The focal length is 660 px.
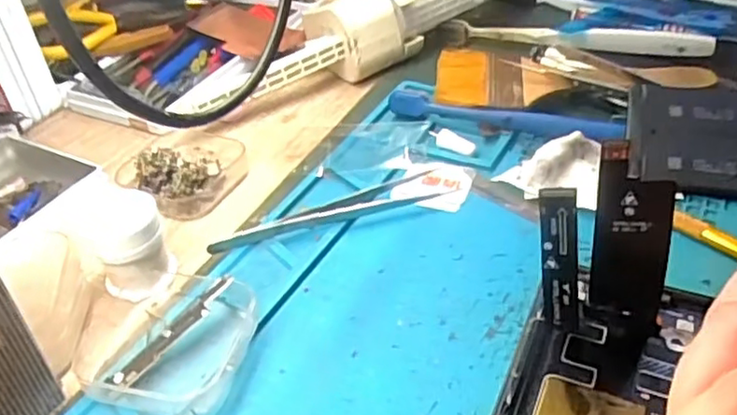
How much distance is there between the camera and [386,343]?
27.5 cm

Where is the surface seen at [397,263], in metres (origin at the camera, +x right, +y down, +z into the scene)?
(0.014, 0.026, 0.312)

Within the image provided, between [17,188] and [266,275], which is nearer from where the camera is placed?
[266,275]

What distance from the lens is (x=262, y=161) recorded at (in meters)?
0.404

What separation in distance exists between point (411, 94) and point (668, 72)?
157mm

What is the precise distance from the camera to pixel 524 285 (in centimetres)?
29.6

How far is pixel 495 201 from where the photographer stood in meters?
0.342

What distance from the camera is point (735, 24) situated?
47.7 centimetres

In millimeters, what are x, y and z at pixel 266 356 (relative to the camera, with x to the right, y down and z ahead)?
(-43, 63, 275)

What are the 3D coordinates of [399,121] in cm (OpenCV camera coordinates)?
(1.9, -5.2, 40.0)

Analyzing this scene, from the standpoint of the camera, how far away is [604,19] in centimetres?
48.9

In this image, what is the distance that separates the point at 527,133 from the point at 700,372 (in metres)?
0.208

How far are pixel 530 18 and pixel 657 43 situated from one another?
0.413 ft

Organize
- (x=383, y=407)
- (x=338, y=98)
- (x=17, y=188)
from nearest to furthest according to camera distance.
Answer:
1. (x=383, y=407)
2. (x=17, y=188)
3. (x=338, y=98)

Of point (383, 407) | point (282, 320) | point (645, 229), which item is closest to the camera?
point (645, 229)

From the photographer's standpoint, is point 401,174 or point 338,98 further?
point 338,98

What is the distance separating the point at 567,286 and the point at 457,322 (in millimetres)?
60

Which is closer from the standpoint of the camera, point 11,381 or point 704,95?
point 11,381

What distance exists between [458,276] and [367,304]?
0.146 feet

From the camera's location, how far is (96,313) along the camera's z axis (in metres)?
0.307

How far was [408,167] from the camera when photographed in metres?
0.359

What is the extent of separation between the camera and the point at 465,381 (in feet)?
0.852

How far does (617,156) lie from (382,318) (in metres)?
0.122
